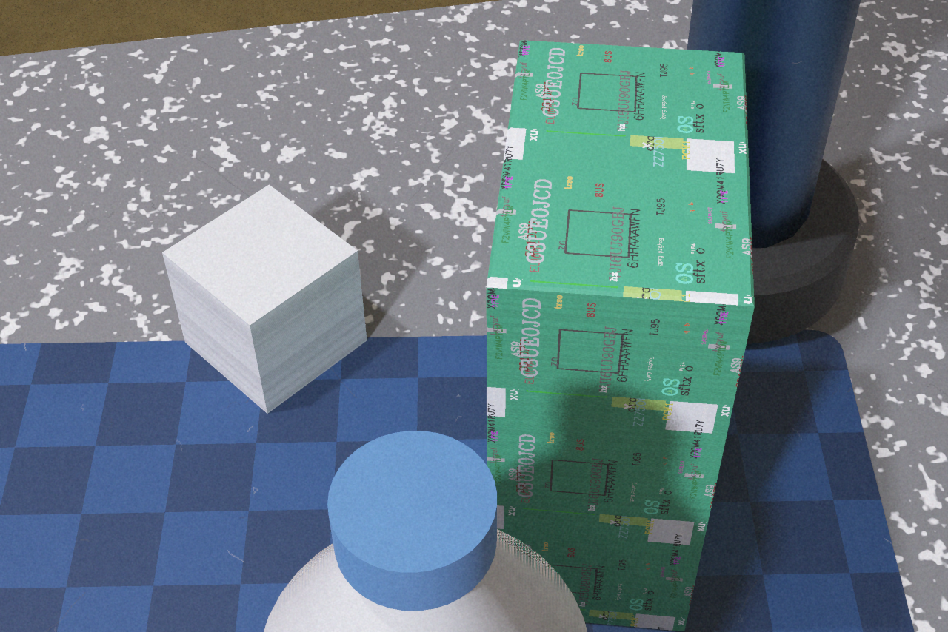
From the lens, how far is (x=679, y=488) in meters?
0.379

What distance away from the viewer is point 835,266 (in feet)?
1.642

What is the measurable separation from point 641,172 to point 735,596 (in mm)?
165

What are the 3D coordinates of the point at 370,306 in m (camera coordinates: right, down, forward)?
(-0.040, -0.004, 0.533)

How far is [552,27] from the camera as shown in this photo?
64.9cm

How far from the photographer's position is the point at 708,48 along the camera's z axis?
1.473ft

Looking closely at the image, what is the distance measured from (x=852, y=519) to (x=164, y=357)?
0.256 meters

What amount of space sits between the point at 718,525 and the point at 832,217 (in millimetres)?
128

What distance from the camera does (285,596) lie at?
28.9 cm

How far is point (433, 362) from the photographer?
1.682 ft

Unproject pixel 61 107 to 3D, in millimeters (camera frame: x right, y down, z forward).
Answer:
(-184, -93, 614)

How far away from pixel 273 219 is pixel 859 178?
25.0 cm

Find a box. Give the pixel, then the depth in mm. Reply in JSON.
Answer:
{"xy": [618, 316], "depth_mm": 329}

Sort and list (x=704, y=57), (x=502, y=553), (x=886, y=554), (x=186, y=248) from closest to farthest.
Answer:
(x=502, y=553), (x=704, y=57), (x=886, y=554), (x=186, y=248)

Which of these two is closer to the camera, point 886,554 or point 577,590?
point 577,590

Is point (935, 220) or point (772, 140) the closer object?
point (772, 140)

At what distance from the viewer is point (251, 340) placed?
46.8 centimetres

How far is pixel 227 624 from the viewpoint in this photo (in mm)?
441
